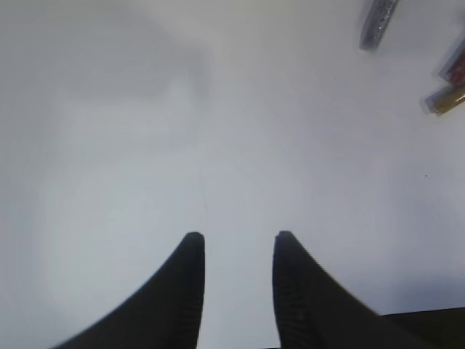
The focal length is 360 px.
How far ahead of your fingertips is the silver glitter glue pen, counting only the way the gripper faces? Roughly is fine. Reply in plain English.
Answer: In the pointing direction, the distance still to close between the jaws and the silver glitter glue pen is 23 centimeters.
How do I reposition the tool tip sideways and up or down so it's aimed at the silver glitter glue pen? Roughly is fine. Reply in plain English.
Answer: To point right at the silver glitter glue pen, I need to shift 12 centimeters right and 6 centimeters up.
